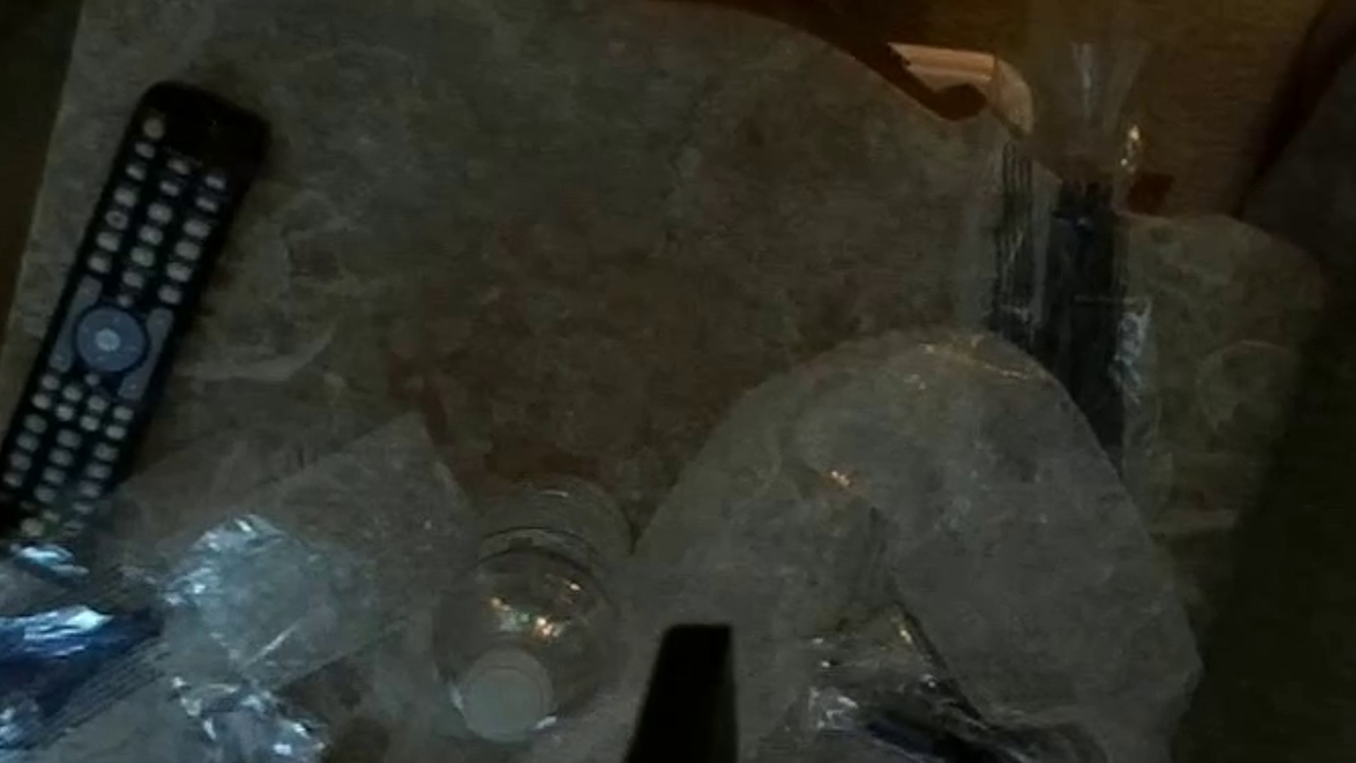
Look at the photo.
**Question:** For an arm entering from the right edge of the camera's view, which of the bottle at (524, 623) or the remote is first in line?
**Answer:** the bottle

**Question:** After the wrist spins the camera 360 degrees about its viewing axis, where does the remote appear, left or right?
**Answer:** left

